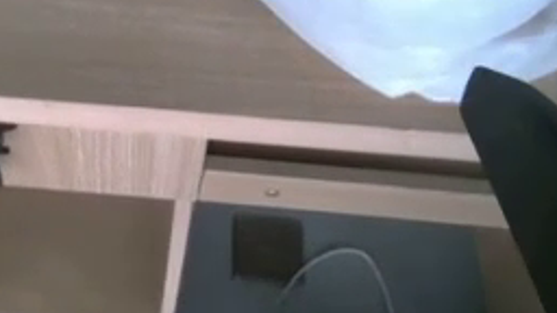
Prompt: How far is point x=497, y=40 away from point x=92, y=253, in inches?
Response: 28.1 inches

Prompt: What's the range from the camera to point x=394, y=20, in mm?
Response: 394 millimeters

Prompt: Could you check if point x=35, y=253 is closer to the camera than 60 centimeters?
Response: nope

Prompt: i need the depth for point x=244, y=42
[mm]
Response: 481 millimeters

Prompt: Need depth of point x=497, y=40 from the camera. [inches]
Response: 17.1 inches

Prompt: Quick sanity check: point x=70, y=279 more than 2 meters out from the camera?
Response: nope

